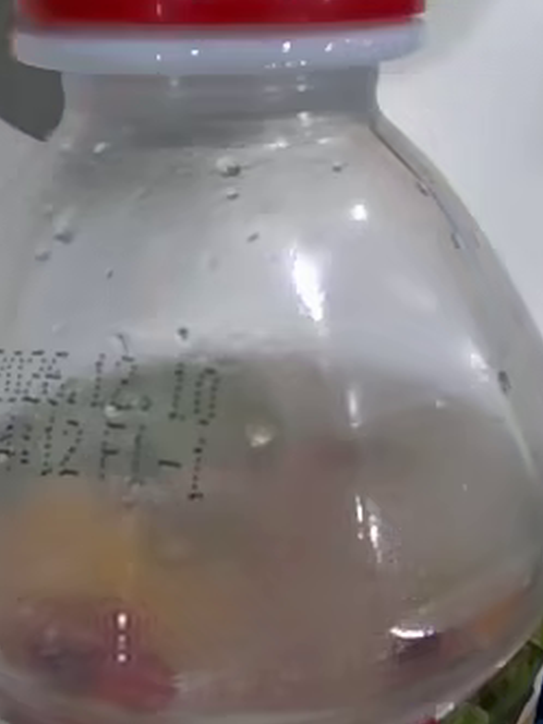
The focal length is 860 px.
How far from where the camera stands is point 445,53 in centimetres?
45.5

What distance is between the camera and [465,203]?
0.44m

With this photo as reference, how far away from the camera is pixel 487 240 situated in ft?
1.41

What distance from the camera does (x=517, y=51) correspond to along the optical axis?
46.7cm

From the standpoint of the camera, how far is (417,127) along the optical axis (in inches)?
17.38

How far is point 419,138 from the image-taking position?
441 millimetres

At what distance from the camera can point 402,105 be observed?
1.448ft

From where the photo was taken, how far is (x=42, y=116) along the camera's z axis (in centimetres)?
35.7
